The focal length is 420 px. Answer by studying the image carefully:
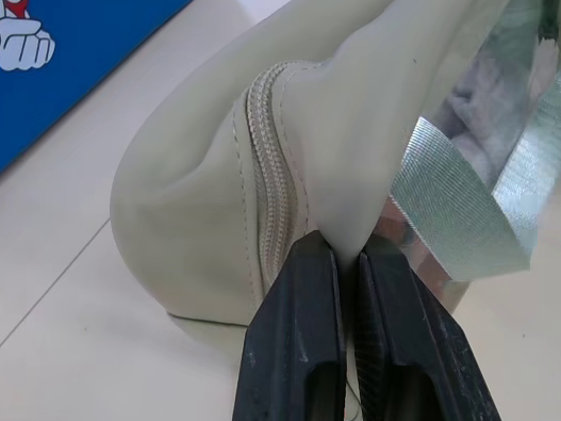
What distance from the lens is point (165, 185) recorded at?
4.20 inches

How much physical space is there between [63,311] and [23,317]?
28 millimetres

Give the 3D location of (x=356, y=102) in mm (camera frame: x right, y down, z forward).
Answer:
(15, -22, 84)

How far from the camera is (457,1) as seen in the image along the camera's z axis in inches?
3.92

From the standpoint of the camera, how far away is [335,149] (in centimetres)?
8.3

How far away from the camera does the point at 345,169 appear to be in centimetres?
8.1

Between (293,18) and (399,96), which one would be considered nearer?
(399,96)

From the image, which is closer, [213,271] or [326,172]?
[326,172]

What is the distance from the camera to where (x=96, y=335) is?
243 mm

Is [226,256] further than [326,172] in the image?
Yes

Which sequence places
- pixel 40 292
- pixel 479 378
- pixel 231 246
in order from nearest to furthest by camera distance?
pixel 479 378 < pixel 231 246 < pixel 40 292

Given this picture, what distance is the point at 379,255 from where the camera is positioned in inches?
3.11

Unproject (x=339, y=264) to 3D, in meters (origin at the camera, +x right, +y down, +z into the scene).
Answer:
(0.012, 0.011, 0.084)

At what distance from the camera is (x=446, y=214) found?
11.6cm

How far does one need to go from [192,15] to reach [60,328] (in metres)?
0.323

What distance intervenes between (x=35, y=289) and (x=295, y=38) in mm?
246

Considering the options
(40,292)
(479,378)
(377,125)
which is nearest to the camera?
(479,378)

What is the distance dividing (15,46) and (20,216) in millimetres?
125

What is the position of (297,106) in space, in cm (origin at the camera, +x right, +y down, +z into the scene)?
(0.4, -2.3, 9.1)

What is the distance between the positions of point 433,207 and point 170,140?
71 millimetres

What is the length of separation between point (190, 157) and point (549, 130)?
0.515ft

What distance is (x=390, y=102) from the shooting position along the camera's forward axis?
3.26 inches

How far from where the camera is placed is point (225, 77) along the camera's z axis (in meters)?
0.113
